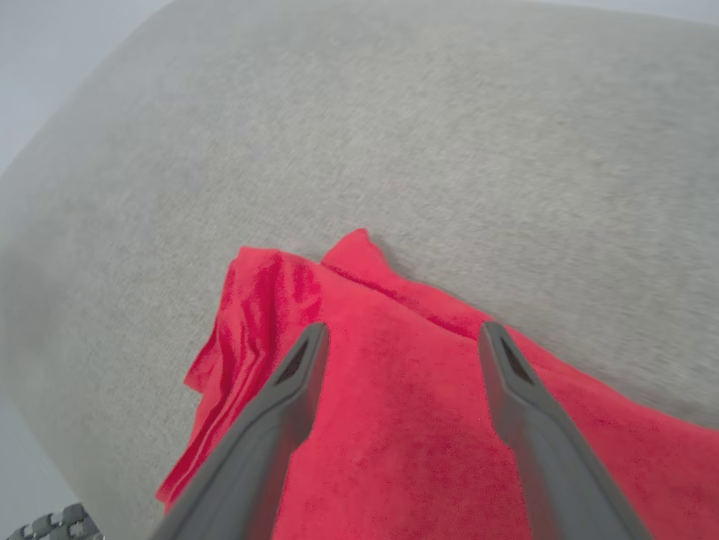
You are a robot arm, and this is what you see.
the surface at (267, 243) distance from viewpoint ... 24.2 cm
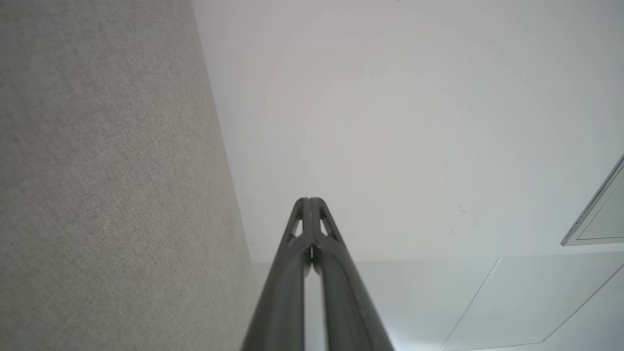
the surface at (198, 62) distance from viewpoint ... 32.4 cm
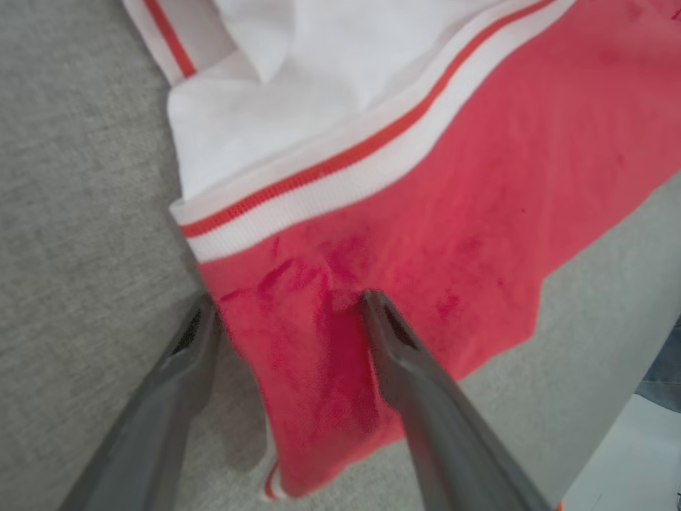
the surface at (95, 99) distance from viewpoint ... 8.5 cm
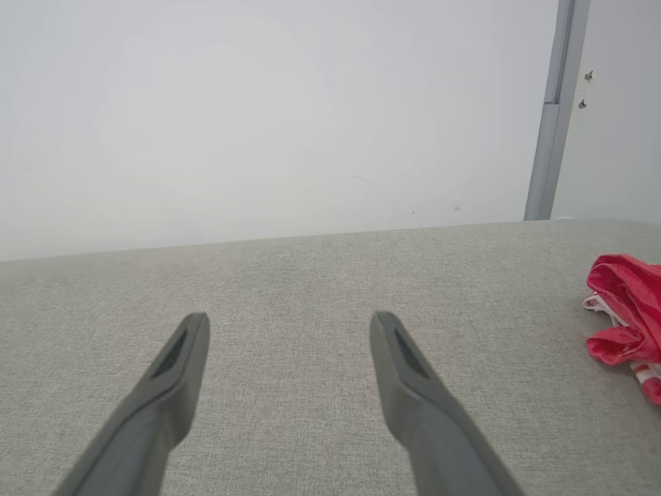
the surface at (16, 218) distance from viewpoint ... 59.3 cm
